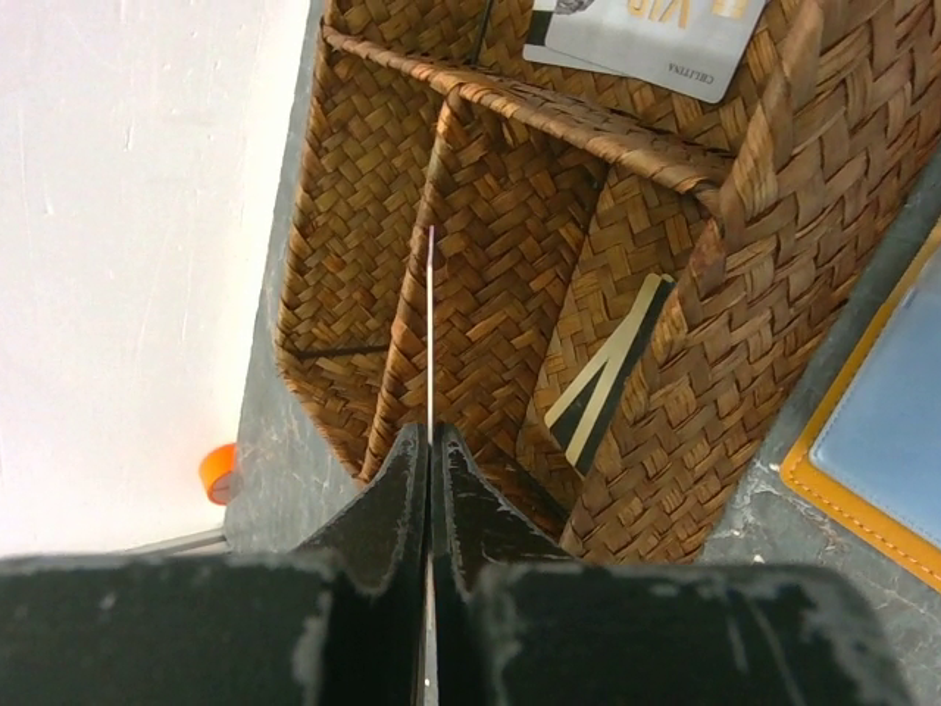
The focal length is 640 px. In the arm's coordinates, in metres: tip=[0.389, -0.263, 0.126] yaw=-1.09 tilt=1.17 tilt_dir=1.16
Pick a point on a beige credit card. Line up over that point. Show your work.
Beige credit card: at (671, 43)
Where the gripper would land: (703, 394)
Gap right in the picture ≈ -0.011 m
Gap up in the picture ≈ 0.114 m
Picture right, in the arm's axes = (cos(yaw), sin(yaw)) = (cos(-1.09), sin(-1.09)) = (0.462, -0.887)
Picture up, in the arm's axes = (-sin(yaw), cos(yaw)) = (0.887, 0.462)
Move = gap right × picture right + gap up × picture up = -0.011 × (0.462, -0.887) + 0.114 × (0.887, 0.462) = (0.096, 0.062) m
Goal = tip + move = (0.389, -0.263) + (0.096, 0.062) = (0.485, -0.201) m
Length of the move = √(0.096² + 0.062²) = 0.114 m
Already lined up (within 0.02 m)? 0.114 ≥ 0.02, so no
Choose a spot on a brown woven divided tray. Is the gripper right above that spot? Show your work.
Brown woven divided tray: at (597, 184)
Where the gripper would land: (703, 394)
Gap right in the picture ≈ -0.041 m
Gap up in the picture ≈ 0.073 m
Picture right, in the arm's axes = (cos(yaw), sin(yaw)) = (cos(-1.09), sin(-1.09)) = (0.462, -0.887)
Picture up, in the arm's axes = (-sin(yaw), cos(yaw)) = (0.887, 0.462)
Move = gap right × picture right + gap up × picture up = -0.041 × (0.462, -0.887) + 0.073 × (0.887, 0.462) = (0.046, 0.070) m
Goal = tip + move = (0.389, -0.263) + (0.046, 0.070) = (0.435, -0.193) m
Length of the move = √(0.046² + 0.070²) = 0.084 m
Lined up (within 0.02 m)? 0.084 ≥ 0.02, so no
